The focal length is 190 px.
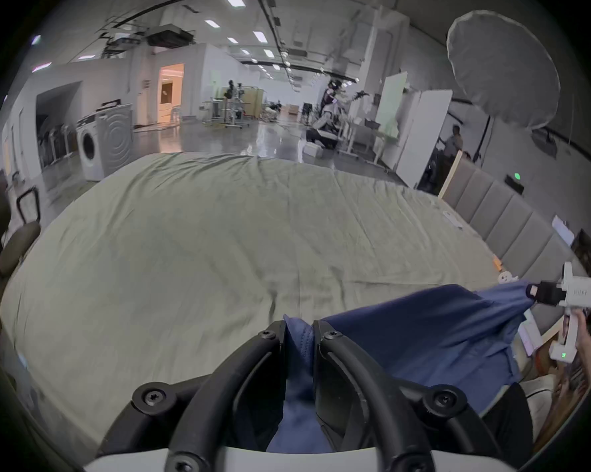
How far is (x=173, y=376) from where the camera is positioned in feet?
0.57

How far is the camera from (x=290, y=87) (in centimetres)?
547.2

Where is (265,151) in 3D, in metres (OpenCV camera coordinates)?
(-0.500, -1.412, 2.957)

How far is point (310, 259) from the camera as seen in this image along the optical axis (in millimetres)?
409

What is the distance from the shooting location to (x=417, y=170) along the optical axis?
247.5 cm

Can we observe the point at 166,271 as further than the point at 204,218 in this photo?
No

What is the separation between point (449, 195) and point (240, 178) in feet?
4.25

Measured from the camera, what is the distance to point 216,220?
457 millimetres

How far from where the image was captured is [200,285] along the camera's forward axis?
302mm

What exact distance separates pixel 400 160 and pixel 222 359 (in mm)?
3855

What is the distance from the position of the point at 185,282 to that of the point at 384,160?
4.45 m

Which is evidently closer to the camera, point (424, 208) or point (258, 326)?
point (258, 326)

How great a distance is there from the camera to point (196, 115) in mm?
5019

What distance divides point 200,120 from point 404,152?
20.107ft

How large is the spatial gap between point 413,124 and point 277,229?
3.63 meters

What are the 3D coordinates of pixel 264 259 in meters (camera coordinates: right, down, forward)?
(-0.064, 0.049, 0.383)

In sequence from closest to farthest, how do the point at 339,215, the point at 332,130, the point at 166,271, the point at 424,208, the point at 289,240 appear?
the point at 166,271 < the point at 289,240 < the point at 339,215 < the point at 424,208 < the point at 332,130

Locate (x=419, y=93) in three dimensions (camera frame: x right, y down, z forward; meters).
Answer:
(2.234, -2.623, 2.293)

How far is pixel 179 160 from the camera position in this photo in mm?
774

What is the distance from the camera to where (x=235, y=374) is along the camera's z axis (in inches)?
2.21

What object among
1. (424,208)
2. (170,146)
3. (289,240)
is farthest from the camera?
(170,146)

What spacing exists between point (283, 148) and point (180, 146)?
6.276 feet

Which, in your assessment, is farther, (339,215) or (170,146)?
(170,146)
